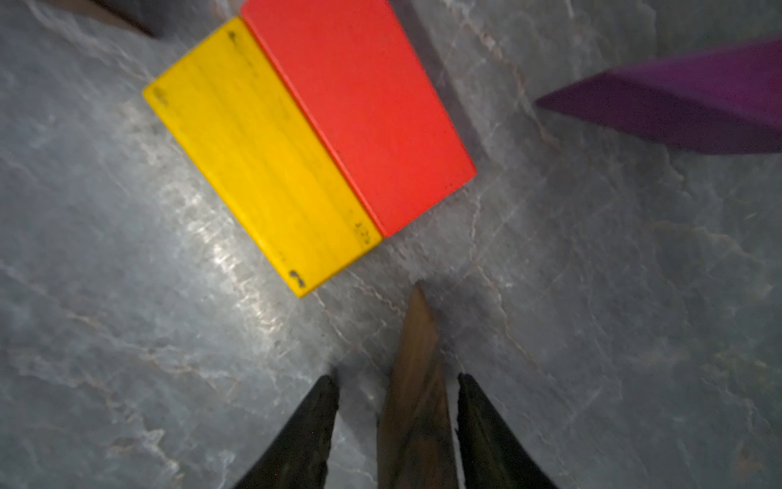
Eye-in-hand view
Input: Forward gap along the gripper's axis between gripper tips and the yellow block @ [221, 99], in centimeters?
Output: Measured along the approach axis, the fingertips are short of the yellow block by 0.8 cm.
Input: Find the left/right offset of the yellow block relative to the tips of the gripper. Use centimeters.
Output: The lateral move that lines the hand up with the yellow block is 4.0 cm left.
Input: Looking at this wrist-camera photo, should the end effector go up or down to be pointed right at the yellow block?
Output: To point right at the yellow block, the image-frame shift for the gripper is up.
